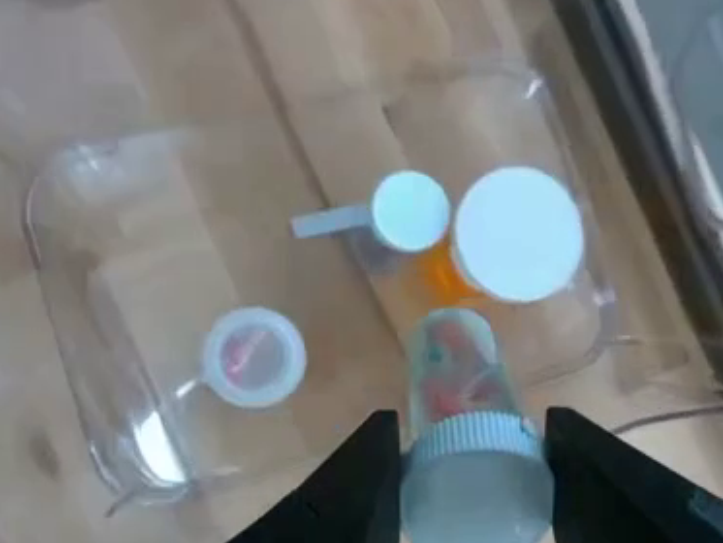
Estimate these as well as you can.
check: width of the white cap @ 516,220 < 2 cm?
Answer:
No
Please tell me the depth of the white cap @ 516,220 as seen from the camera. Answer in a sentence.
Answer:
The estimated depth of the white cap @ 516,220 from the camera is 20.8 cm.
